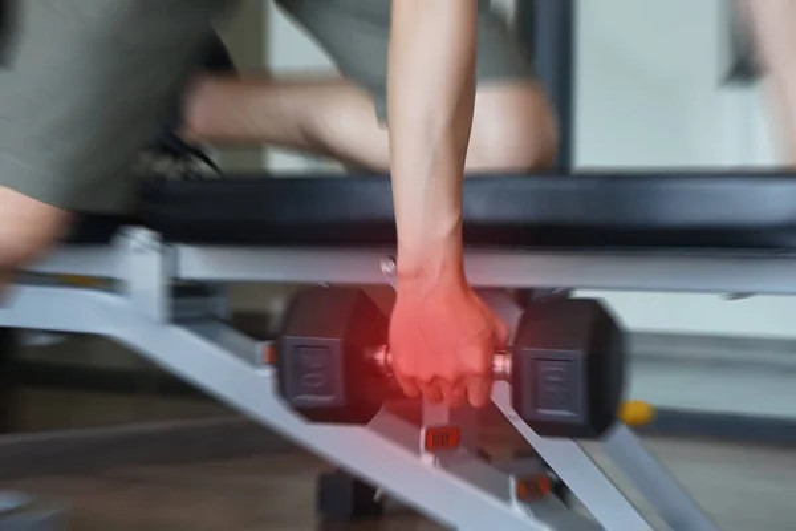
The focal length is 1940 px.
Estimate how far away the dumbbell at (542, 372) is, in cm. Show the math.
Endpoints: (277, 348), (624, 372)
Actual size ≈ 30.4 cm
Size in pixels = √((624 - 277)² + (372 - 348)²) = 348 px
Distance = focal length · actual size / size in pixels = 1940 · 30.4 / 348 = 169.5 cm
